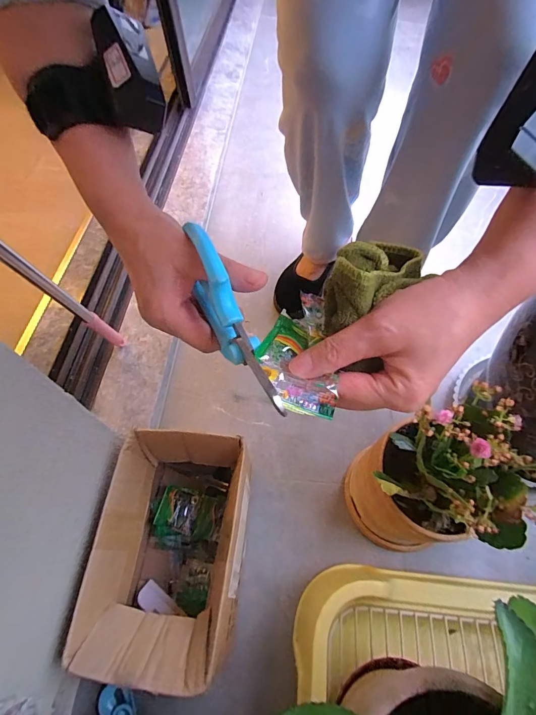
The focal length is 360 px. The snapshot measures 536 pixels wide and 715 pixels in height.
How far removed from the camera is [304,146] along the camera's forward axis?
0.420m

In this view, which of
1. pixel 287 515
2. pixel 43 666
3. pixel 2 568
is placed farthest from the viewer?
pixel 287 515

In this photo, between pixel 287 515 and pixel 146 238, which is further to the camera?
pixel 287 515

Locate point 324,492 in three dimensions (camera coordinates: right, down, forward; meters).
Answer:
(0.085, 0.204, 0.547)

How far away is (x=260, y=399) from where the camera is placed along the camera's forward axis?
632 millimetres

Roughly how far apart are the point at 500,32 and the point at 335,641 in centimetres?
60.2

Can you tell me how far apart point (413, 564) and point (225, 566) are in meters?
0.286

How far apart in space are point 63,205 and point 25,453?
78.0 cm

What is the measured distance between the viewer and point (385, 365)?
218mm

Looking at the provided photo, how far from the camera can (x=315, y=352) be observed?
0.222 meters

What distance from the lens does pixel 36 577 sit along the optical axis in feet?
1.100

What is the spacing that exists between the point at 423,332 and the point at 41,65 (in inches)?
11.54

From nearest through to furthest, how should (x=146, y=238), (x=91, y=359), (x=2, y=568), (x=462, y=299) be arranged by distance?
(x=462, y=299), (x=146, y=238), (x=2, y=568), (x=91, y=359)

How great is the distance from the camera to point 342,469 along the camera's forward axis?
0.560 m

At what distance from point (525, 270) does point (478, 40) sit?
24.2 cm

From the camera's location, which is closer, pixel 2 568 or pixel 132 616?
pixel 2 568

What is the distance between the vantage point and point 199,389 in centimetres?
63.2

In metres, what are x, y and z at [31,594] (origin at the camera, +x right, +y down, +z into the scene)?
(-0.216, 0.216, 0.329)

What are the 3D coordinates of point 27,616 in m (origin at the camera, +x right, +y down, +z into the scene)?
(-0.216, 0.233, 0.324)

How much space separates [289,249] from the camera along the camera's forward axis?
80.1cm

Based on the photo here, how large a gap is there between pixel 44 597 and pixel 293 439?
36.9cm

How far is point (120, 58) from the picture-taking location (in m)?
0.228

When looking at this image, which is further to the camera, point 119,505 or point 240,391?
point 240,391
